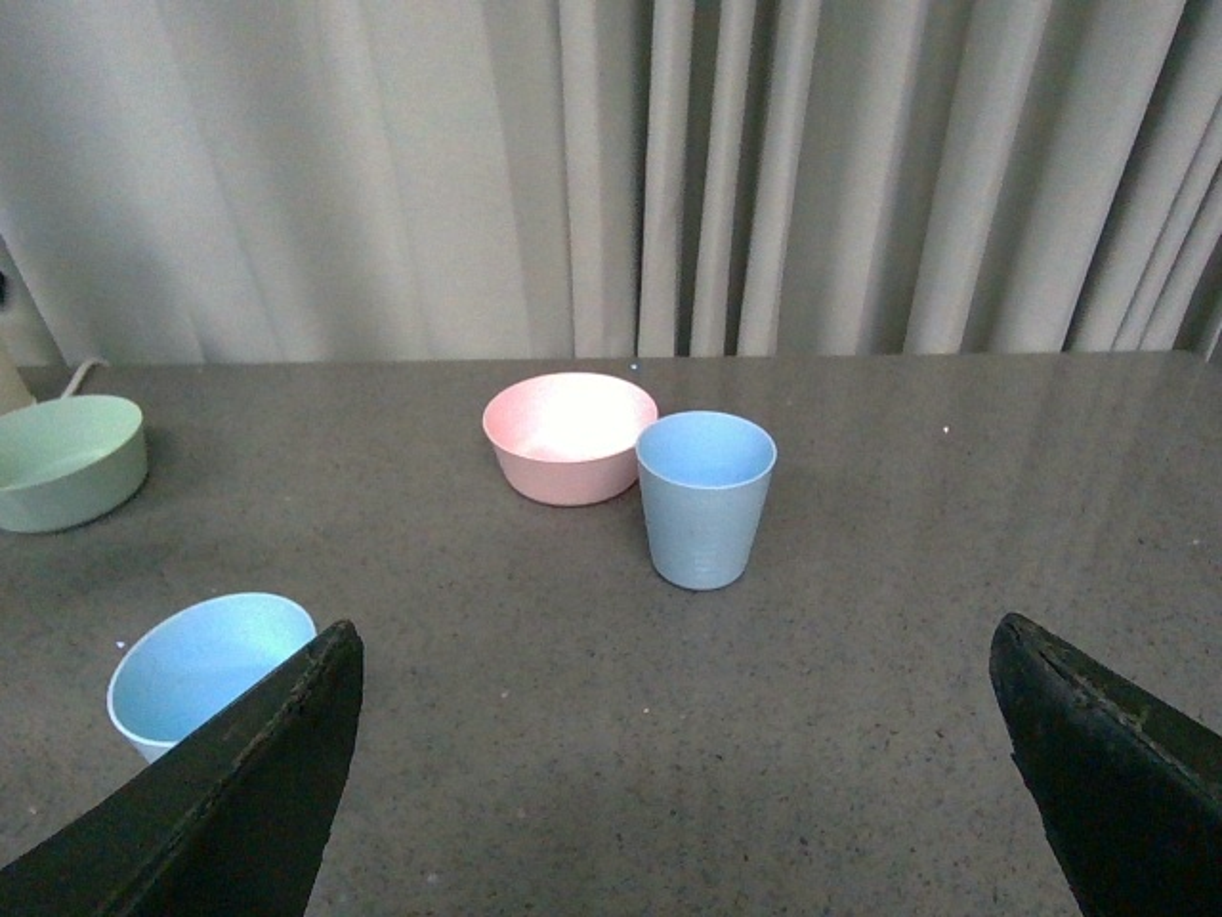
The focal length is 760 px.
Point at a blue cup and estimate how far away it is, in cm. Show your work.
Location: (707, 463)
Opposite edges: (672, 582), (716, 414)
Size in pixels = sqrt((716 - 672)**2 + (582 - 414)**2) = 174 px
Actual size ~ 10.2 cm
Distance = focal length * actual size / size in pixels = 760 * 10.2 / 174 = 44.6 cm
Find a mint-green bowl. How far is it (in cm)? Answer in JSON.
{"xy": [73, 488], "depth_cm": 49.1}
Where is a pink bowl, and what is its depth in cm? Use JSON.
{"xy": [562, 430], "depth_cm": 58.0}
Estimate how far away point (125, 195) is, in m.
0.642
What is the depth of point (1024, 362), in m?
0.685
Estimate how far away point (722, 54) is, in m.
0.554
